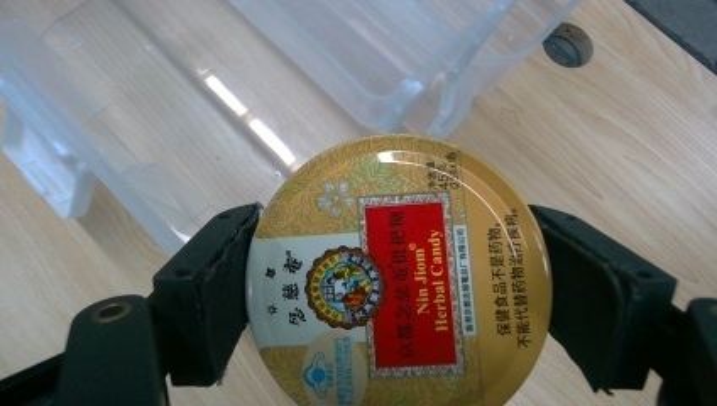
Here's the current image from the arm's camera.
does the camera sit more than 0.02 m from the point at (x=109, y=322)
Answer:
yes
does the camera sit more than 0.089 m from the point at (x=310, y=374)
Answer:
no
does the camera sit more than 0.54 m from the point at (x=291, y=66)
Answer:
no
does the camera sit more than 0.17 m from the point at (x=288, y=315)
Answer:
no
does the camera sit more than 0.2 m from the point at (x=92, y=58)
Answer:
yes
